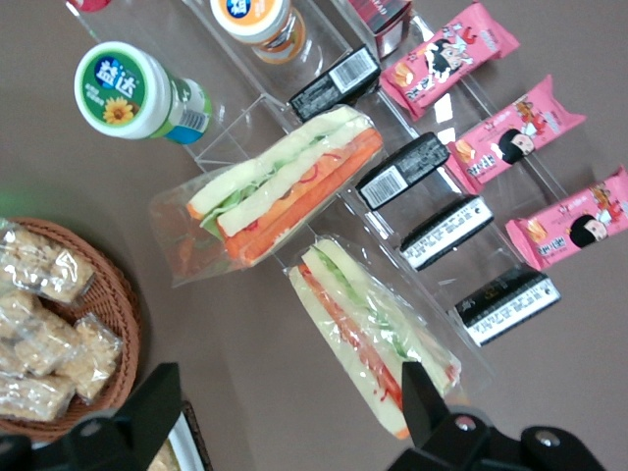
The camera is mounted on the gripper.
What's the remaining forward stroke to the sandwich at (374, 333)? 7.5 centimetres.
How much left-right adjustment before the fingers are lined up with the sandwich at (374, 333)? 4.4 centimetres right.
